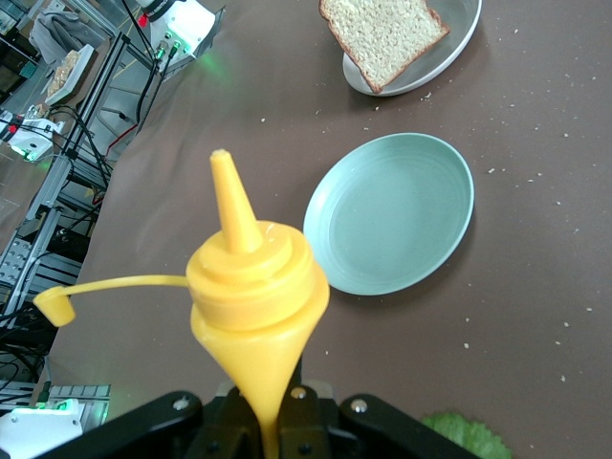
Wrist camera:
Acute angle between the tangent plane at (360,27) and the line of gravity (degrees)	49 degrees
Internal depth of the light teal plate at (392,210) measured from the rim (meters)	0.022 m
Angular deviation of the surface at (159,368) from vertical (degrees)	90 degrees
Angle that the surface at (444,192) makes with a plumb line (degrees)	75 degrees
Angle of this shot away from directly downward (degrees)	45 degrees
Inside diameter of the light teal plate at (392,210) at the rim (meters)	0.185 m
